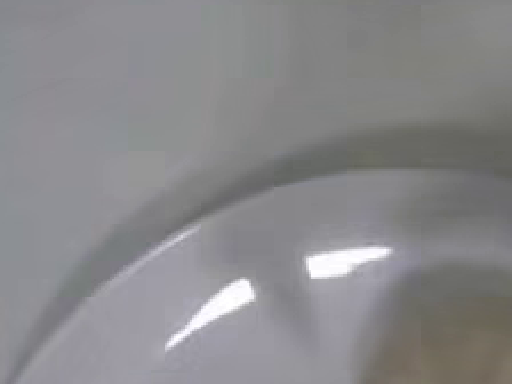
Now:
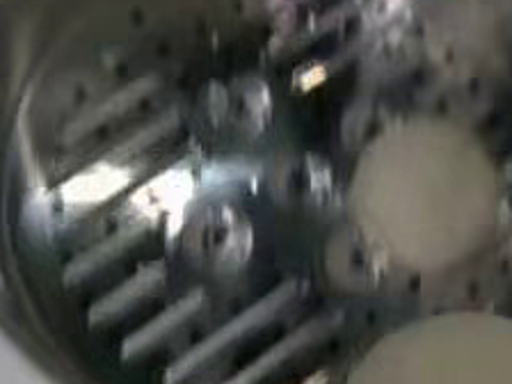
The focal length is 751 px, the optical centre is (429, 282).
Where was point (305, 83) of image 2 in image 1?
out of view
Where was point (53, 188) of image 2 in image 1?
out of view
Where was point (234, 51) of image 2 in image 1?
out of view
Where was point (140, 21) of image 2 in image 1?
out of view
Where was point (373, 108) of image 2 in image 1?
out of view
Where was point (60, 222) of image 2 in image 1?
out of view
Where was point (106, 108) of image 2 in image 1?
out of view
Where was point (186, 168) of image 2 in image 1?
out of view
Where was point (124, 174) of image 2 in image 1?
out of view
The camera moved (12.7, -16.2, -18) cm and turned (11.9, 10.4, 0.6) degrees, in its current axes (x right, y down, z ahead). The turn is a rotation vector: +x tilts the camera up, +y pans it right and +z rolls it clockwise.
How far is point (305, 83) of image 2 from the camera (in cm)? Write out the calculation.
Same point in image 1: out of view, so can't triangulate
Depth ≈ 41.3 cm
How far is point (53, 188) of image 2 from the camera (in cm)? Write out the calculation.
Same point in image 1: out of view, so can't triangulate
Depth ≈ 37.2 cm
